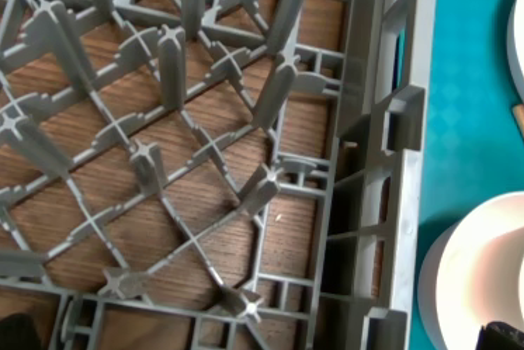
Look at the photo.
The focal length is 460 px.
If the teal tray at pixel column 478, row 167 were pushed sideways toward the image's middle, would it go left or right?
left
Suppose someone pokes the thin wooden strip at pixel column 521, row 115 so it slides left in the picture; does it go toward the centre or away from the centre of the frame?
toward the centre
